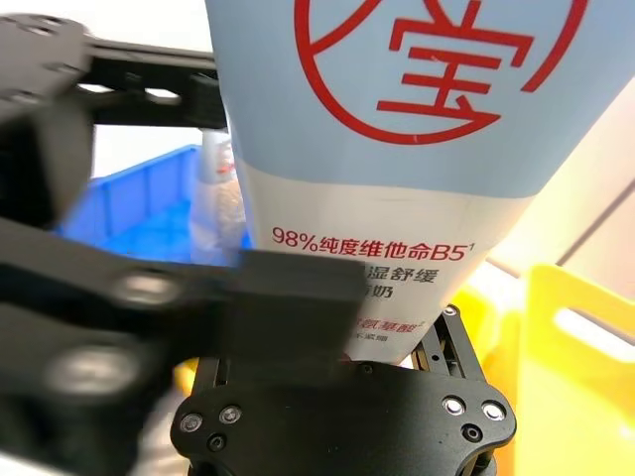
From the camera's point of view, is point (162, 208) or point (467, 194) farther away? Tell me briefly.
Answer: I think point (162, 208).
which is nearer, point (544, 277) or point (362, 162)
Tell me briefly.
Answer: It looks like point (362, 162) is nearer.
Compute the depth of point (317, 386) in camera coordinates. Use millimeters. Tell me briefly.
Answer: Roughly 109 mm from the viewpoint.
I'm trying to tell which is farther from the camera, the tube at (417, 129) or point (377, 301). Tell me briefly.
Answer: It's point (377, 301).
